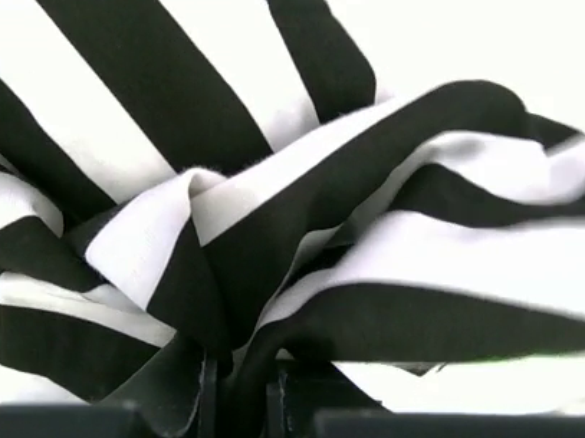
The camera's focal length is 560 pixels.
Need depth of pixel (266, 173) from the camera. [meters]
I'd estimate 0.138 meters.
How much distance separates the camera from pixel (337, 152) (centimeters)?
14.2 centimeters.
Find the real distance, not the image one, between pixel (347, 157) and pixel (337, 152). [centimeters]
Estimated: 0.3 centimeters.
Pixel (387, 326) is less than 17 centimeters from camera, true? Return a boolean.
true
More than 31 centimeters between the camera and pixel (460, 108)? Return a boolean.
false
